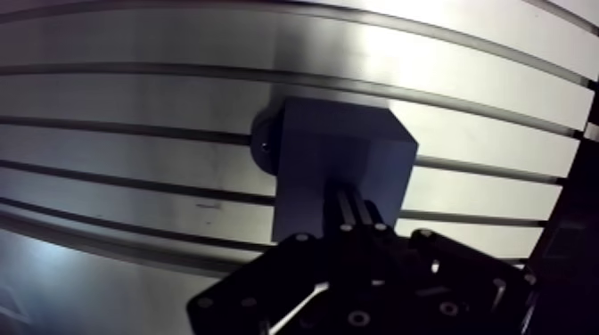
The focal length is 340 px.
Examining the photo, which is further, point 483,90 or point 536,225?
point 536,225

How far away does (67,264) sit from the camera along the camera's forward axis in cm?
30.9

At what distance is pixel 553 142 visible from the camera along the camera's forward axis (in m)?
0.240

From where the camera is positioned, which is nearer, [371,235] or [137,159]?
[371,235]

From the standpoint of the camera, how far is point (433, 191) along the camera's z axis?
265mm

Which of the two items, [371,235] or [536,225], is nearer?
[371,235]

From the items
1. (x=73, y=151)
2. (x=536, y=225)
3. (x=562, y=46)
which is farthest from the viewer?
(x=536, y=225)

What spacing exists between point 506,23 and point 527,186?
151 mm

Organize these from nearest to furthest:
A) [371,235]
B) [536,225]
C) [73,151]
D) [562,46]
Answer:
1. [371,235]
2. [562,46]
3. [73,151]
4. [536,225]

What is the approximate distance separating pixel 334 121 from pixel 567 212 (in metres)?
1.904

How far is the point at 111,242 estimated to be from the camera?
307mm

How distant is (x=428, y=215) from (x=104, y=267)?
1.042 feet

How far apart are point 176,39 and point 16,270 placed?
36.7 centimetres

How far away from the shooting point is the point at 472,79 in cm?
22.3

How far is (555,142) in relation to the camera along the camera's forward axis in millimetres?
239

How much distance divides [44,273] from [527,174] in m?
0.531

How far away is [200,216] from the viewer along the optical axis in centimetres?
28.5

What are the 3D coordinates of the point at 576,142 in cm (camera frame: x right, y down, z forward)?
(27.4, -2.7, 23.7)

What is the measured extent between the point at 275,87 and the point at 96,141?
0.519 feet

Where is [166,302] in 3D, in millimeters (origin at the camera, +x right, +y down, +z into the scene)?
(-124, 136, 320)

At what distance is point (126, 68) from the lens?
235 mm

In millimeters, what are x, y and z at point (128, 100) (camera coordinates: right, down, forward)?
(-122, -55, 240)

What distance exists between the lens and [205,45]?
0.726 ft
